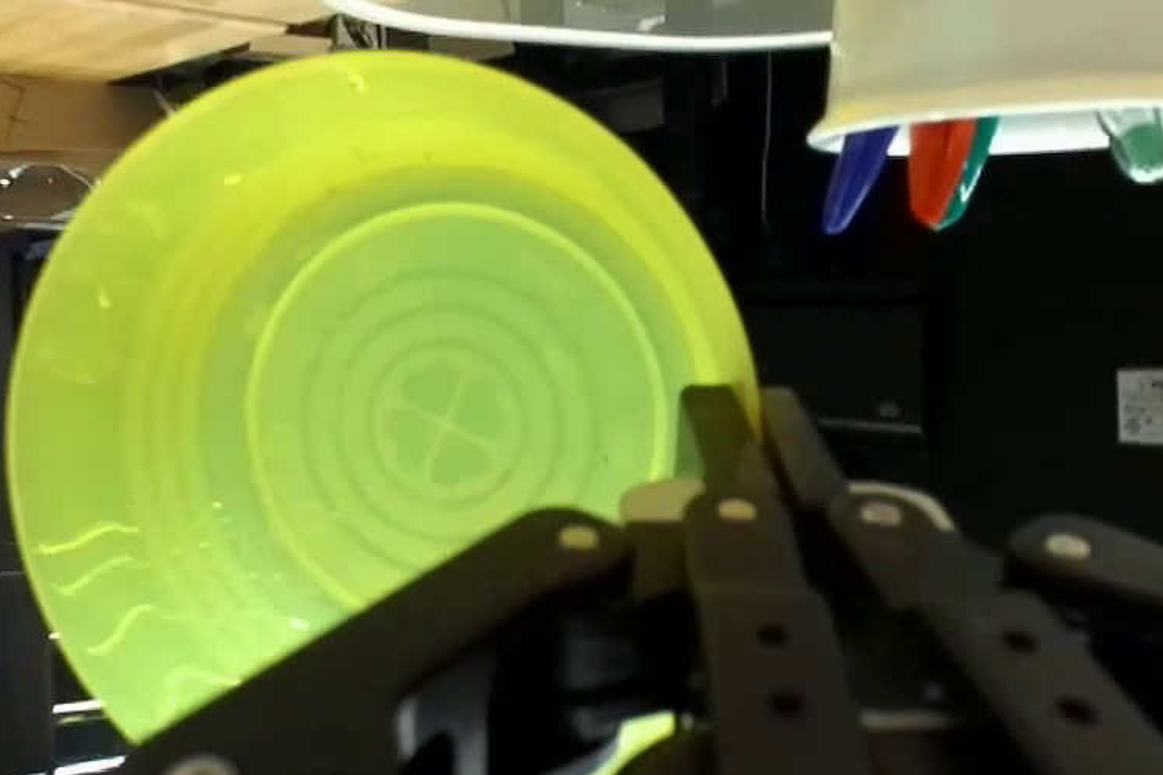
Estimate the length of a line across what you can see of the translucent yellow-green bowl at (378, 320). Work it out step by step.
Real size ≈ 11.8 cm
Edges: (11, 494), (660, 184)
Size in the image = √((660 - 11)² + (494 - 184)²) = 719 px
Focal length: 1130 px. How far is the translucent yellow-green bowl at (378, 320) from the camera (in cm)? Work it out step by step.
Distance from the camera = focal length · real size / size in the image = 1130 · 11.8 / 719 = 18.5 cm
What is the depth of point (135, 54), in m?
0.866
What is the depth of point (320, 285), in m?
0.197
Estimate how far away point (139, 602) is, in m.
0.190
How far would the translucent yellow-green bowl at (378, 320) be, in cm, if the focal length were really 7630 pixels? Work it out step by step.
Distance from the camera = focal length · real size / size in the image = 7630 · 11.8 / 719 = 125.2 cm
